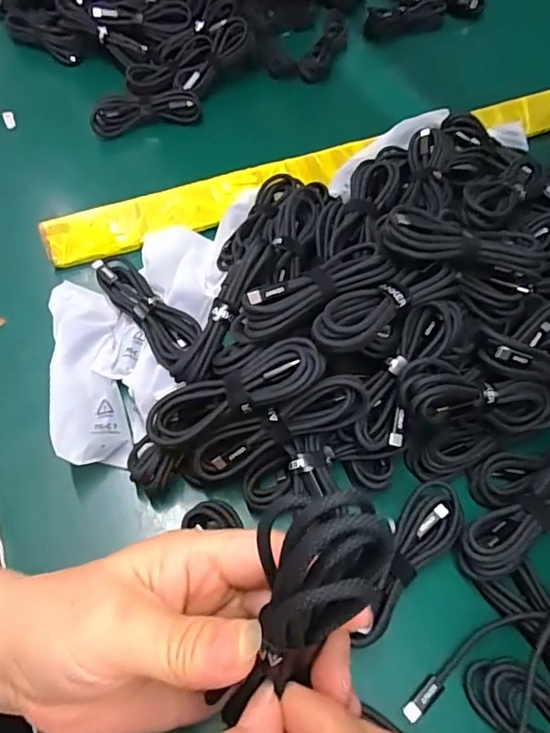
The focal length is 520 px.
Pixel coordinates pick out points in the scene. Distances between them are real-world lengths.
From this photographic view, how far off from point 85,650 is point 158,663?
0.03 meters

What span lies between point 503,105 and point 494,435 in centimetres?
37.1

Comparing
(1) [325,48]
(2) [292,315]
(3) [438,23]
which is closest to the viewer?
(2) [292,315]

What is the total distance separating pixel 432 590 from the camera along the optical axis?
0.33m

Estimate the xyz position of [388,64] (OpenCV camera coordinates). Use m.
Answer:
(0.141, -0.376, 0.651)

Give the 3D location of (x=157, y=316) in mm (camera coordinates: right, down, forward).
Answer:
(-84, -36, 376)

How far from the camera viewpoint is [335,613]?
6.14 inches

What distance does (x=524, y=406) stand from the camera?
352mm

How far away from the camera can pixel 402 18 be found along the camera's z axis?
0.66m

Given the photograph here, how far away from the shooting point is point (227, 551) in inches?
7.57

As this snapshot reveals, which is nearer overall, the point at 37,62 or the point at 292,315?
the point at 292,315

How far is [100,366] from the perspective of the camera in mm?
372

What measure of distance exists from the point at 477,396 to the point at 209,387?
164mm

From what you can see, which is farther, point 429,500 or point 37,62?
point 37,62

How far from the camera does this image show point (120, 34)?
59.1 cm

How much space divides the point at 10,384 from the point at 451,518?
1.071ft

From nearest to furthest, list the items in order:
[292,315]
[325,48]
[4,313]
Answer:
[292,315]
[4,313]
[325,48]

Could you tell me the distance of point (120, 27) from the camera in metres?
0.59

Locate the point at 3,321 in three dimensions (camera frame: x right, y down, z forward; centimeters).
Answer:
(-21.7, -3.6, 41.9)

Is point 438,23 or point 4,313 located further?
point 438,23

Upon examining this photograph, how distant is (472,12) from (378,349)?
0.61 metres

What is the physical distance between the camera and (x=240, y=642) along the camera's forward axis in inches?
6.33
